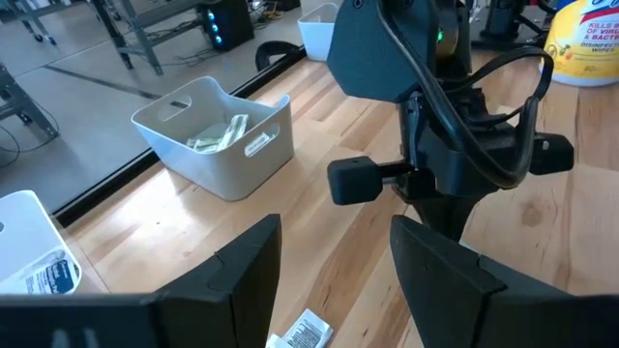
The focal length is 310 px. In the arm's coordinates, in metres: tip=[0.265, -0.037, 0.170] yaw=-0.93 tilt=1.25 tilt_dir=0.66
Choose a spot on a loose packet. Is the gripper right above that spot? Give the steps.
Loose packet: at (302, 333)
Where the gripper would land: below the image
Offset right in the image ≈ -0.031 m
Offset up in the image ≈ 0.047 m
Image right, in the arm's axes = (cos(yaw), sin(yaw)) = (cos(-0.93), sin(-0.93)) = (0.598, -0.802)
Image up, in the arm's axes = (-sin(yaw), cos(yaw)) = (0.802, 0.598)
Move = offset right × image right + offset up × image up = -0.031 × (0.598, -0.802) + 0.047 × (0.802, 0.598) = (0.019, 0.053) m
Target = tip + move = (0.265, -0.037) + (0.019, 0.053) = (0.284, 0.016) m
Length of the move = √(0.019² + 0.053²) = 0.056 m
Lined up (within 0.02 m)? 0.056 ≥ 0.02, so no
